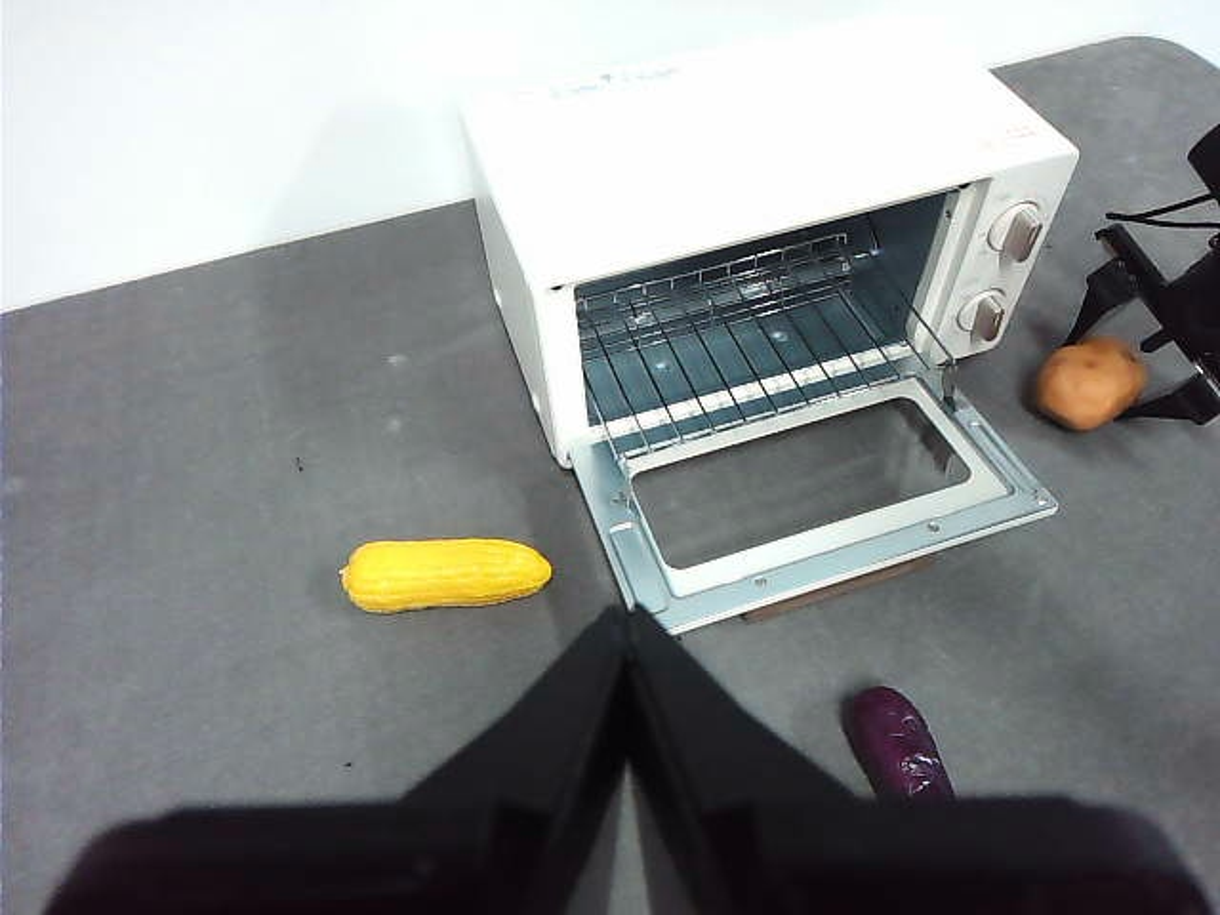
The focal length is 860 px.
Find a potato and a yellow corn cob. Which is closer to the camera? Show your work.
Potato: at (1091, 380), depth ≈ 63.5 cm
Yellow corn cob: at (391, 576), depth ≈ 56.3 cm
Comparison: 56.3 < 63.5
Closer: yellow corn cob
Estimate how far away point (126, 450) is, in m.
0.69
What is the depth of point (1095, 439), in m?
0.66
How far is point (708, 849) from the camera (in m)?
0.07
